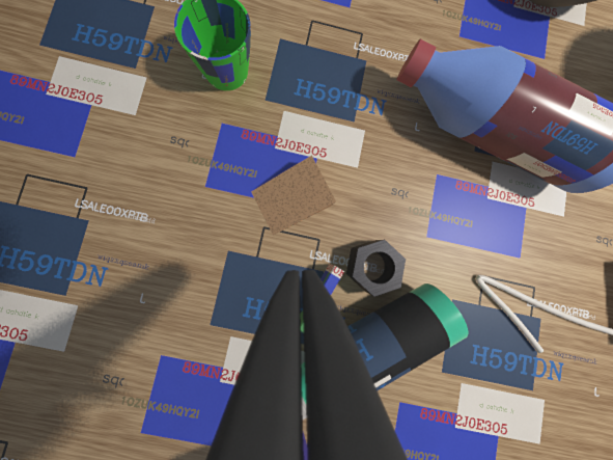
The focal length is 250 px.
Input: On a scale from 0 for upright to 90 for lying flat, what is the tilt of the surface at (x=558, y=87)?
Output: 83 deg.
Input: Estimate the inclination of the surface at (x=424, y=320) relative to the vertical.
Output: 63 deg.
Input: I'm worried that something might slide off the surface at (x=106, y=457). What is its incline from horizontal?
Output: 0 deg.
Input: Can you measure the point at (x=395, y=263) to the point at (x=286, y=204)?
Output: 9.7 cm.
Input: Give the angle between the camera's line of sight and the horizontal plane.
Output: 83 deg.
